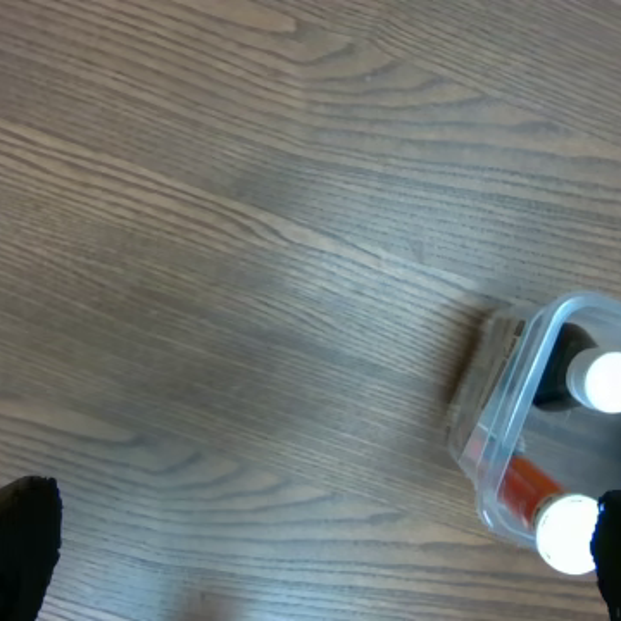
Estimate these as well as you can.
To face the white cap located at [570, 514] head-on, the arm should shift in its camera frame down.
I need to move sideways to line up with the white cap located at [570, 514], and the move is 10.6 centimeters to the right.
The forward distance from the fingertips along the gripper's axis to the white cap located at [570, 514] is 10.7 centimeters.
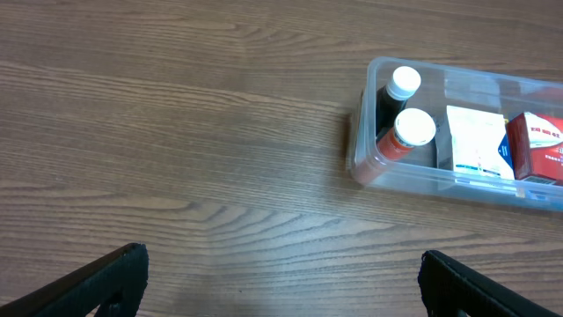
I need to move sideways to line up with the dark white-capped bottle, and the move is 11.7 centimeters to the right.
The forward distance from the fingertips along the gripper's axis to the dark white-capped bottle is 22.4 centimeters.
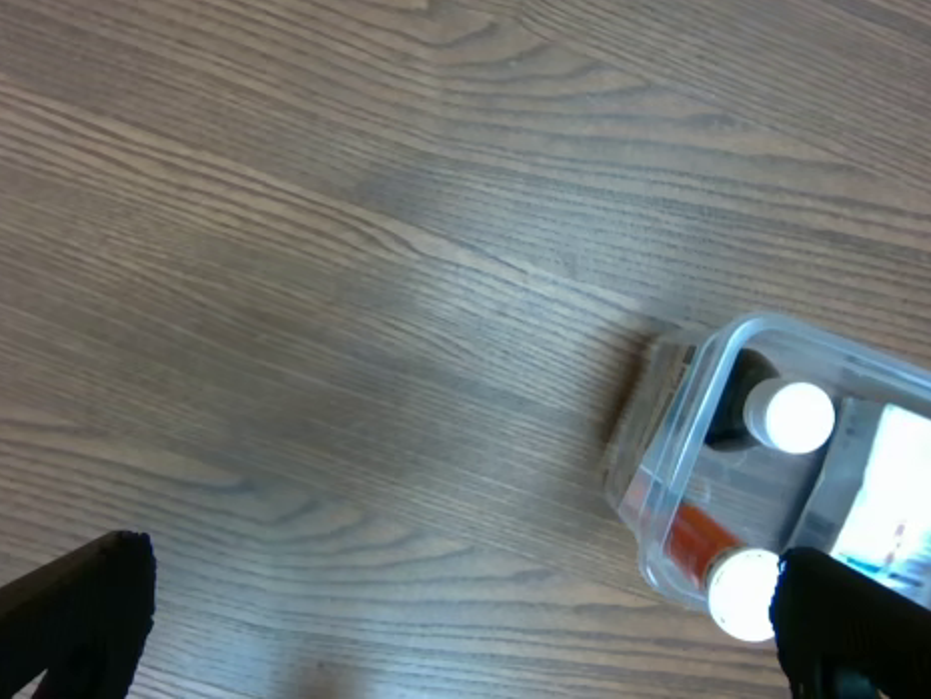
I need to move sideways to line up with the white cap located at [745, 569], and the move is 10.6 centimeters to the right.
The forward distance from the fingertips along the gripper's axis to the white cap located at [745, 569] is 10.7 centimeters.
